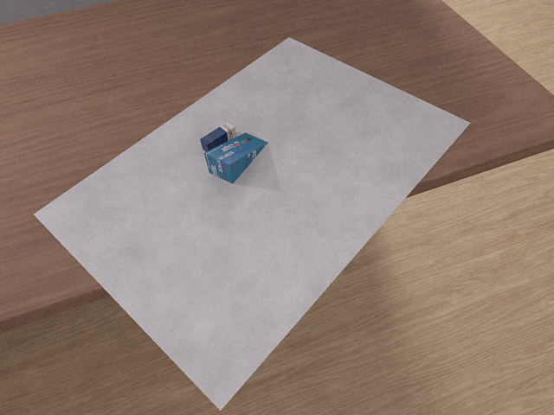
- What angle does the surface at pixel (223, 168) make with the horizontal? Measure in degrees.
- 89°
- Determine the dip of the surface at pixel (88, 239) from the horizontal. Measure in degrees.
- 0°
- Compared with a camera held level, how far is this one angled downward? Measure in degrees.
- 55°
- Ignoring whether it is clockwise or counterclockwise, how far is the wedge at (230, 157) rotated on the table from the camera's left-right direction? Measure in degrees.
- 58°
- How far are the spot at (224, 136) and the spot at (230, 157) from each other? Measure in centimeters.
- 7 cm
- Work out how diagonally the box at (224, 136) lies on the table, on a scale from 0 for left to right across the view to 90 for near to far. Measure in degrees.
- 43°
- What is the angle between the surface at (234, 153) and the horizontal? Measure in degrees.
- 24°
